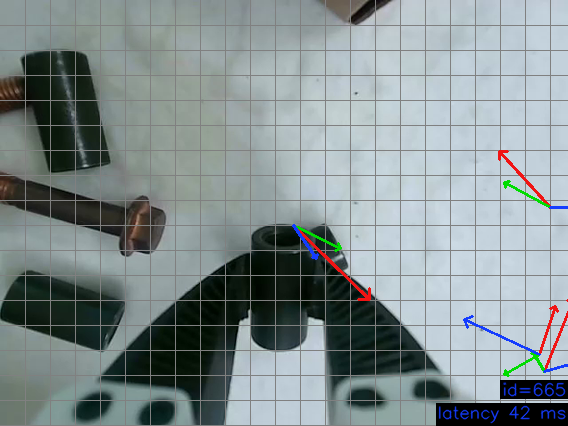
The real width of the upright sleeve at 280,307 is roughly 2 cm.
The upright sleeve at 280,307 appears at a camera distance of 12 cm.
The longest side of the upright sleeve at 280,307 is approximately 4 cm.
